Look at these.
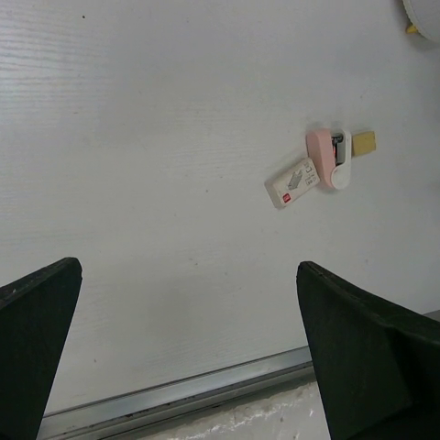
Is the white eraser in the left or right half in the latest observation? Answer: right
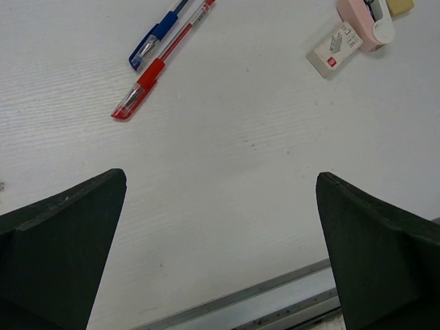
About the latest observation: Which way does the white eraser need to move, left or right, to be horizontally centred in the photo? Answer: left
